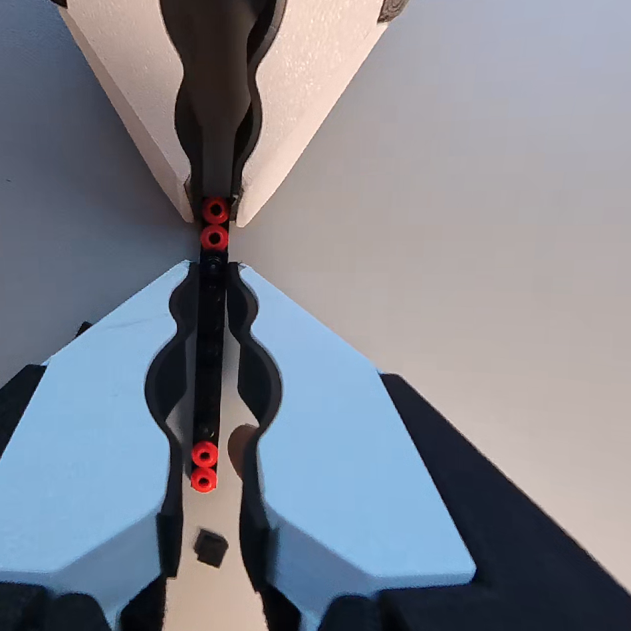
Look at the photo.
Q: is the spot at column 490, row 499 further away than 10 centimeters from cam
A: no
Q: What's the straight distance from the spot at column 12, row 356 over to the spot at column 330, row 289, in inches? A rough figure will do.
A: 4 inches
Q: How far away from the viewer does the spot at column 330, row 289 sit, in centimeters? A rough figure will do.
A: 16 centimeters
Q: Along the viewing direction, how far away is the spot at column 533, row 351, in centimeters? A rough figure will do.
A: 18 centimeters
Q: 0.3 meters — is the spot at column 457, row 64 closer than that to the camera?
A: yes
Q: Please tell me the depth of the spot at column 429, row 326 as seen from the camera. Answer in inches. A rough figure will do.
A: 7 inches
